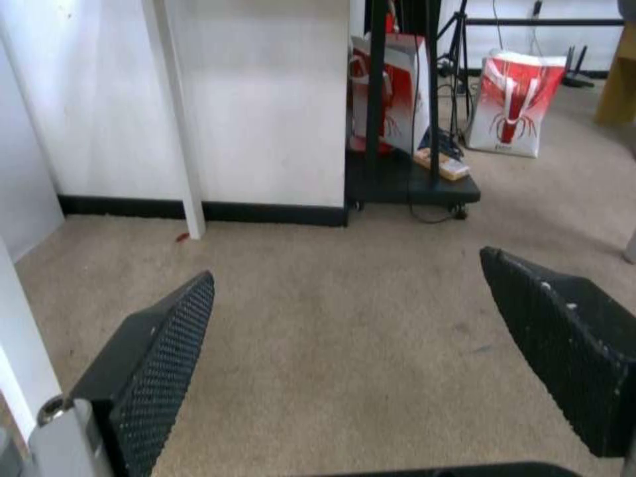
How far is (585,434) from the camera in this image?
0.075m

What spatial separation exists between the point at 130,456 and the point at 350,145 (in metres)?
1.151

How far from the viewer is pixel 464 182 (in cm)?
102.6

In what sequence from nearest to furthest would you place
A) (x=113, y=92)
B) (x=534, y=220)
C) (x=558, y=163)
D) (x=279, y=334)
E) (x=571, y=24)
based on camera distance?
(x=279, y=334) → (x=113, y=92) → (x=534, y=220) → (x=558, y=163) → (x=571, y=24)

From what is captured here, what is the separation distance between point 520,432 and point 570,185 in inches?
39.88

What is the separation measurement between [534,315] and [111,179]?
3.704 ft

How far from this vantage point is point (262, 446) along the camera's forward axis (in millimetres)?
510

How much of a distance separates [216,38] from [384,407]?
74.0cm

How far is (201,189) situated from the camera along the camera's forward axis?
958 mm

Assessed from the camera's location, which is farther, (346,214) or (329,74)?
(346,214)

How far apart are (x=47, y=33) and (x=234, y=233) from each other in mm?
608

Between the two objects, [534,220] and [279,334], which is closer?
[279,334]

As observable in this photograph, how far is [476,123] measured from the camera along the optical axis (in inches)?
55.76

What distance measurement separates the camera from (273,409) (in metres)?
0.555

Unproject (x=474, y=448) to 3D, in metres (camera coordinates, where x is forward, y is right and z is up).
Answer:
(0.510, 0.243, -0.241)

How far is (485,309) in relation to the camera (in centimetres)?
73.8

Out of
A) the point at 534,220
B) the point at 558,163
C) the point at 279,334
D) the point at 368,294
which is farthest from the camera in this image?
the point at 558,163

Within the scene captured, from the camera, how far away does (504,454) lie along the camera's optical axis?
0.503 meters

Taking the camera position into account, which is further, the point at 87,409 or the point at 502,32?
the point at 502,32

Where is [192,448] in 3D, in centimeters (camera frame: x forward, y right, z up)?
(50.5, -20.4, -24.0)

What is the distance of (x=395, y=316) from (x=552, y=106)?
6.526 ft

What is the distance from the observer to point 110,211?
99.9 cm

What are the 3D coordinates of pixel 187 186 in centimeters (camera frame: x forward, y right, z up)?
(85.7, -35.7, 11.9)
